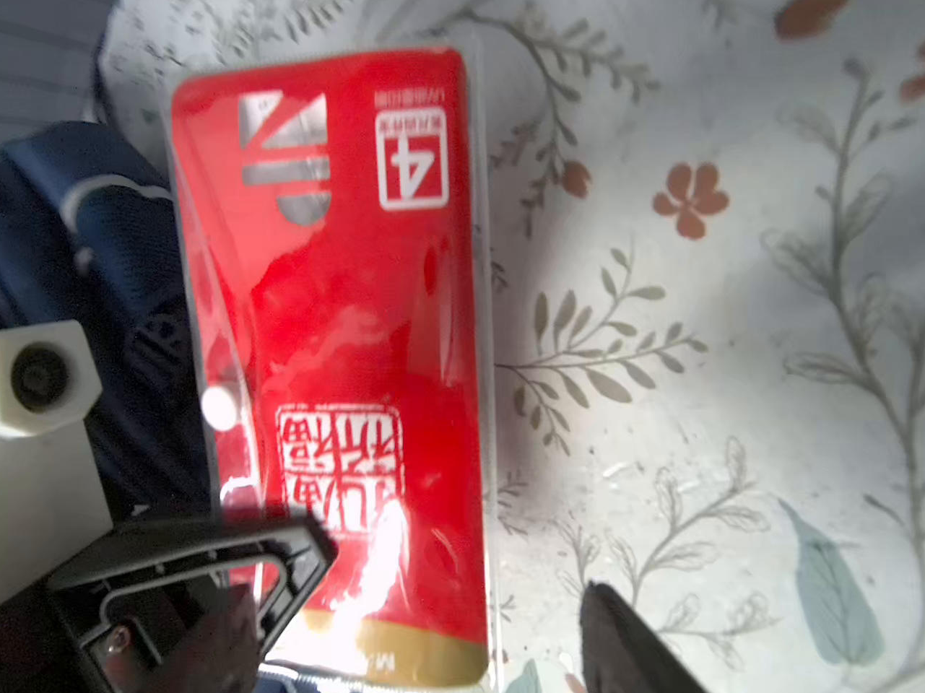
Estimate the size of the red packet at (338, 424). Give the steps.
Physical size ≈ 15.7 cm
Edges: (315, 62), (355, 676)
Size in pixels = √((355 − 315)² + (676 − 62)²) = 615 px
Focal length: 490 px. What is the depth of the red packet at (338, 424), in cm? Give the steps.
Distance from the camera = focal length × physical size / size in pixels = 490 × 15.7 / 615 = 12.5 cm
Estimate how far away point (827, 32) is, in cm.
10.0
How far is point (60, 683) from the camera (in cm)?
13.6
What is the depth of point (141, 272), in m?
0.244
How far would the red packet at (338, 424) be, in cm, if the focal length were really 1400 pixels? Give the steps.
Distance from the camera = focal length × physical size / size in pixels = 1400 × 15.7 / 615 = 35.7 cm
